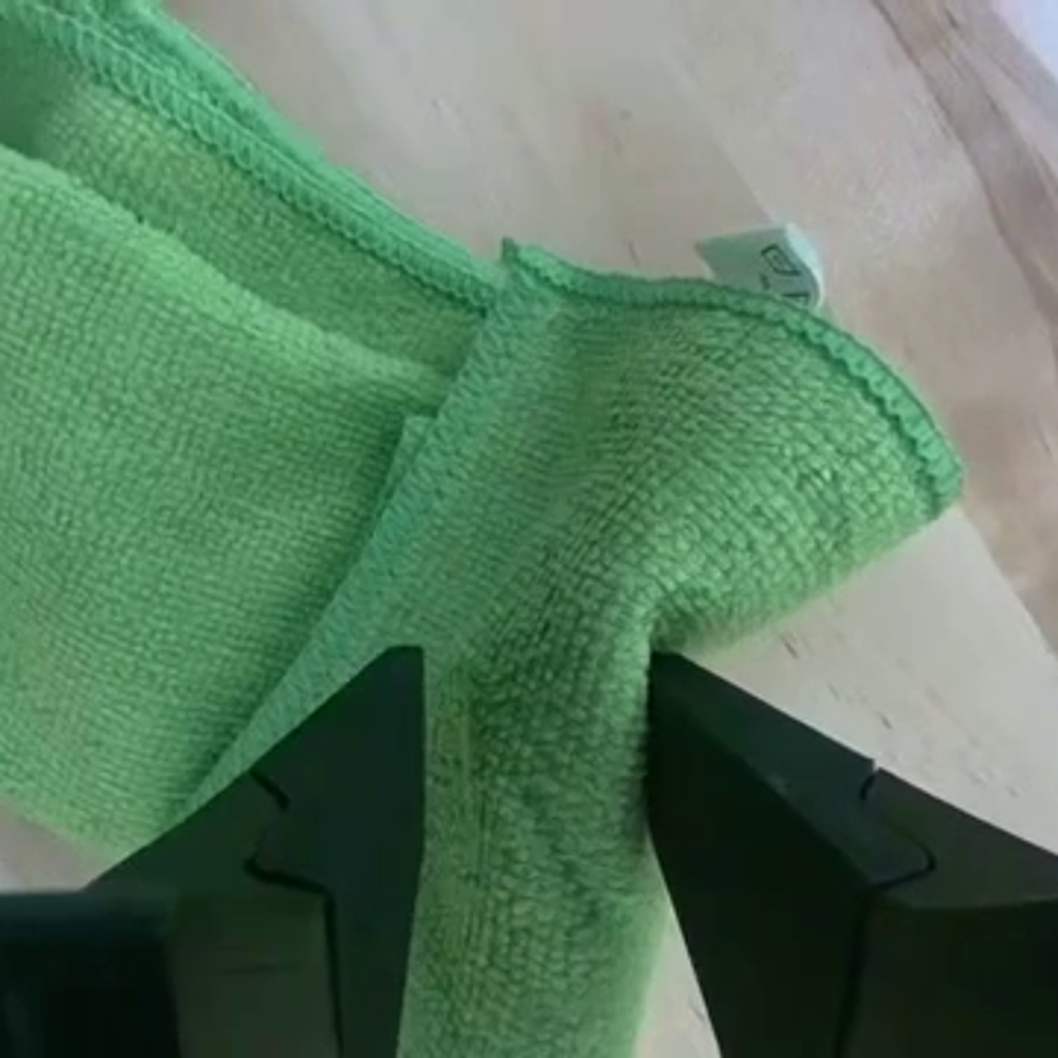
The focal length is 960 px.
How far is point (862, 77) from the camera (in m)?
0.155
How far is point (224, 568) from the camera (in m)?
0.138
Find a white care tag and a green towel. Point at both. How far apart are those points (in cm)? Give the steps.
White care tag: at (765, 260), depth ≈ 14.6 cm
Green towel: at (27, 395), depth ≈ 13.4 cm
Offset in the image plane ≈ 11.0 cm
Depth offset = 14.6 - 13.4 = 1.2 cm
Total distance = √(offset in the image plane² + depth offset²) = √(11.0² + 1.2²) = 11.1 cm
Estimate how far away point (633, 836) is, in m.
0.099
